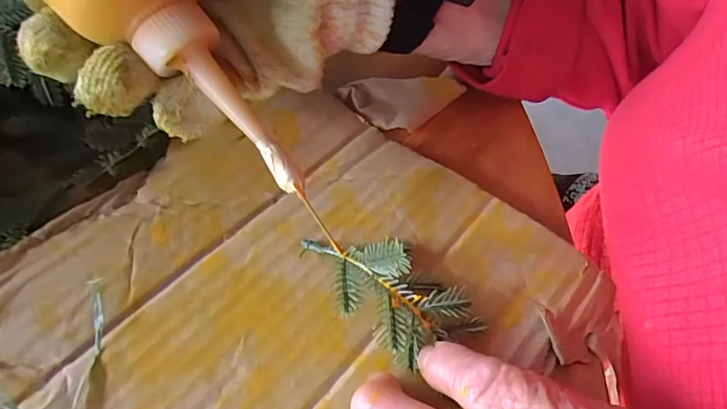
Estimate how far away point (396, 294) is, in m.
0.173
